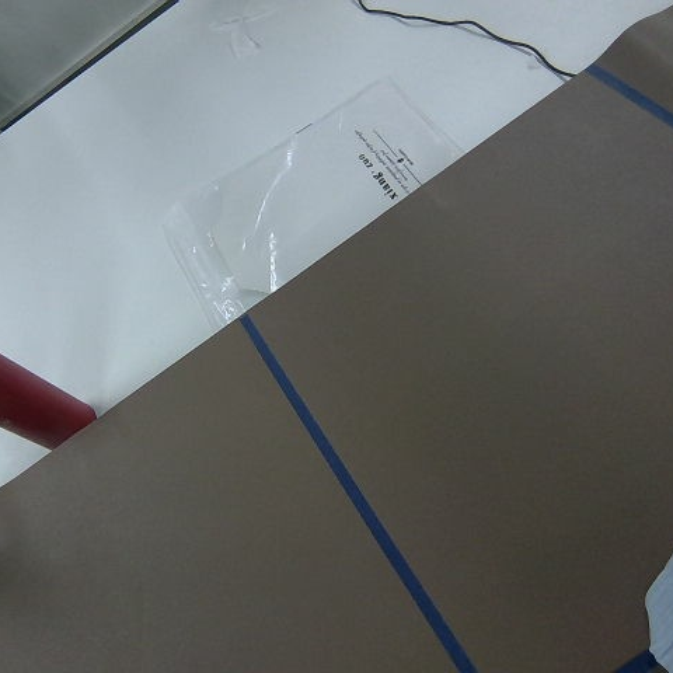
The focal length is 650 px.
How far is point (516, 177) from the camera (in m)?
0.58
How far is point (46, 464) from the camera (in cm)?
62.6
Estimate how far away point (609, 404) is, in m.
0.47
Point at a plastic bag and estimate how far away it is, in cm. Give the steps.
Position in the image: (257, 225)
Endpoints: (186, 275), (416, 112)
Apparent size = sqrt((416 - 186)^2 + (275 - 112)^2) = 282 px
True size ≈ 34.5 cm
Depth = focal length * true size / apparent size = 650 * 34.5 / 282 = 79.5 cm
